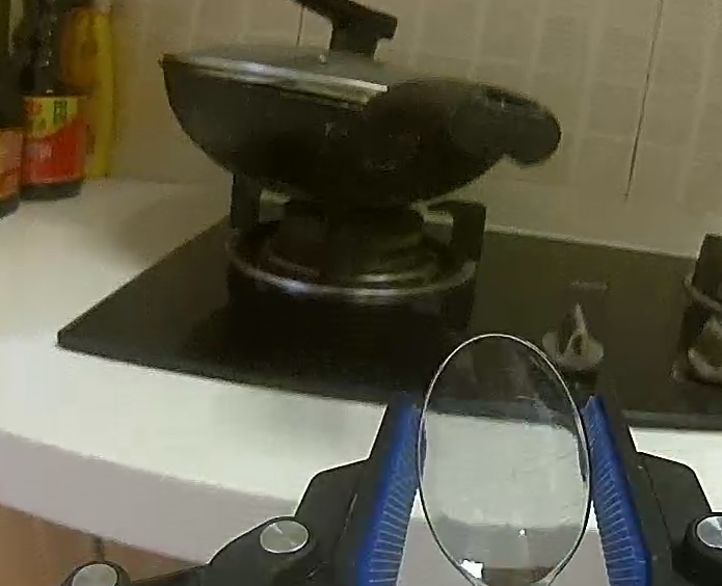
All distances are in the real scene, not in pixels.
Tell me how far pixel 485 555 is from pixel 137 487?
197mm

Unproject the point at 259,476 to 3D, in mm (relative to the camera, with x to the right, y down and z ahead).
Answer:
(-46, 79, 269)

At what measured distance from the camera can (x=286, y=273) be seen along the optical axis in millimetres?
486

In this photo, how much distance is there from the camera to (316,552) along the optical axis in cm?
8.2

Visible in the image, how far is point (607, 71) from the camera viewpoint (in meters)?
0.72

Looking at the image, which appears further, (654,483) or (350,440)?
(350,440)

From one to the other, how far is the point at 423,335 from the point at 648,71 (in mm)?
530

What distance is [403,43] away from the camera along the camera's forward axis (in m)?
0.75

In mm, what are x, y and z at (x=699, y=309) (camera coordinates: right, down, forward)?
(296, 17, 506)

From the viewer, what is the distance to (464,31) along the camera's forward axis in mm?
734

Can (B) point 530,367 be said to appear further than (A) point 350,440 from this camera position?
No

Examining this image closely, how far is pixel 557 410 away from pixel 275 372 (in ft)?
0.80

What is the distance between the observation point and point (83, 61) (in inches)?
28.23

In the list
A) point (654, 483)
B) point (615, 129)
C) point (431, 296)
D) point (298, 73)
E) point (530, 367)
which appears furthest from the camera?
point (615, 129)

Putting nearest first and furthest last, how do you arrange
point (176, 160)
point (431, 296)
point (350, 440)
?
1. point (350, 440)
2. point (431, 296)
3. point (176, 160)

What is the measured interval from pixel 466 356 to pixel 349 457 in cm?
16.5

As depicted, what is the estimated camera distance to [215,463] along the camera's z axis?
27.3cm

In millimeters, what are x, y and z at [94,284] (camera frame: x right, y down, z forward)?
(-204, -4, 454)

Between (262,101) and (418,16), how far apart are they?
422 mm

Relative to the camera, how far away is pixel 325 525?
0.09 metres

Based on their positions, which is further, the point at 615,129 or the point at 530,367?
the point at 615,129

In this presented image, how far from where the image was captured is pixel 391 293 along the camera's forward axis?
0.47 metres

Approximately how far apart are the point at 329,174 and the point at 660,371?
258 mm
